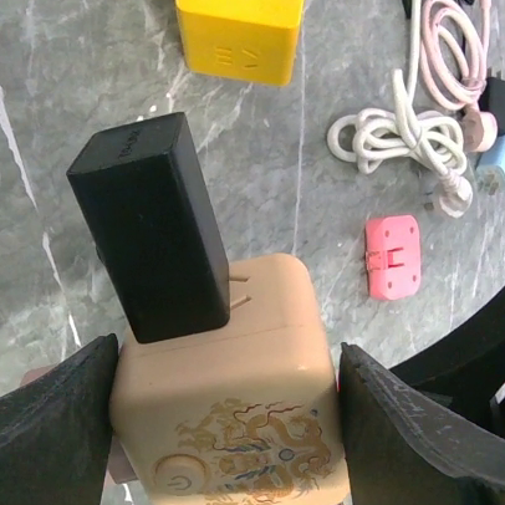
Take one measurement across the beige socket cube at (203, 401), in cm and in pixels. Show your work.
Real span ≈ 5.5 cm
Edges: (111, 421), (333, 374)
Span in the image = sqrt((333 - 111)^2 + (421 - 374)^2) = 227 px
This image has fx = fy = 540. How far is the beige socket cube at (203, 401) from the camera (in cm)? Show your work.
Distance = focal length * real span / span in the image = 540 * 5.5 / 227 = 13.1 cm
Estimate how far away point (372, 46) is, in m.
0.419
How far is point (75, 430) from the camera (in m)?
0.109
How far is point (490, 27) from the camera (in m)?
0.560
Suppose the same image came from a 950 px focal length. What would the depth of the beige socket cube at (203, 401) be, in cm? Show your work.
Distance = focal length * real span / span in the image = 950 * 5.5 / 227 = 23.0 cm
